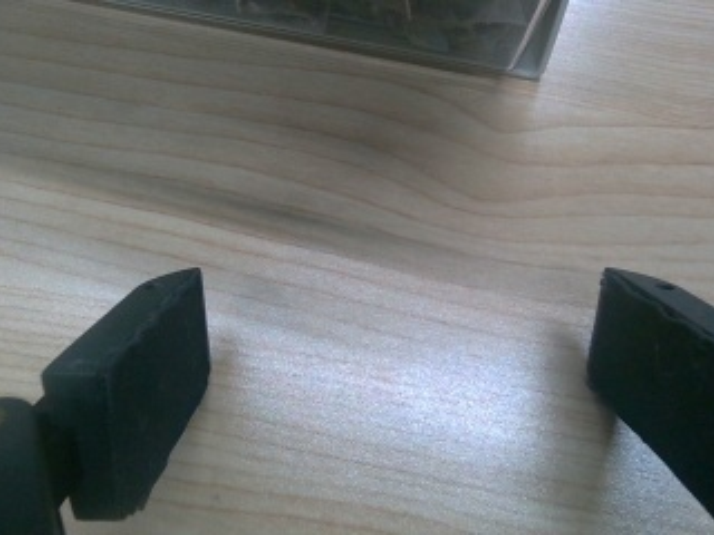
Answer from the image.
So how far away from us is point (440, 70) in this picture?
approx. 145 mm
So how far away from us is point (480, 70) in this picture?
approx. 138 mm
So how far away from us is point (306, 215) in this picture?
approx. 120 mm
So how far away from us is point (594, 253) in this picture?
approx. 115 mm
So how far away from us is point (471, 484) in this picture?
approx. 91 mm
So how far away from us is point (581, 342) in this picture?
approx. 104 mm
